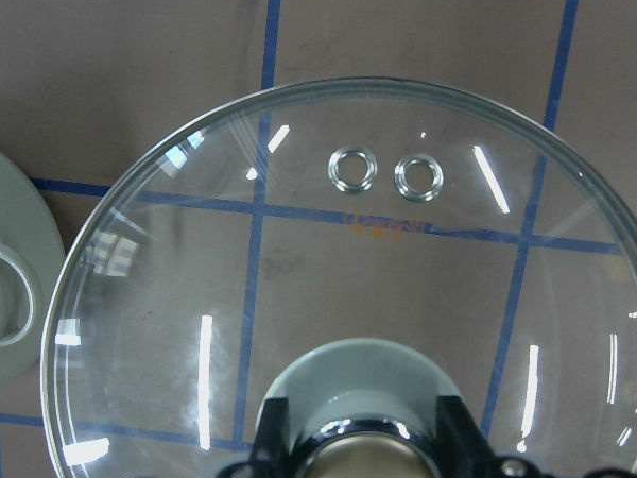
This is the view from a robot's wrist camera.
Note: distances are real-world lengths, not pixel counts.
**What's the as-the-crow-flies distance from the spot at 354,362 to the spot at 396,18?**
around 33 cm

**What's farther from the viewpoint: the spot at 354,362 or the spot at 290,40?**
the spot at 290,40

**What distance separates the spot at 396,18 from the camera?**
around 39 cm

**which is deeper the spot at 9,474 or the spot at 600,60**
the spot at 9,474

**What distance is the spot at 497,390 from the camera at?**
around 45 cm

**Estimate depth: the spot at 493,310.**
around 44 cm

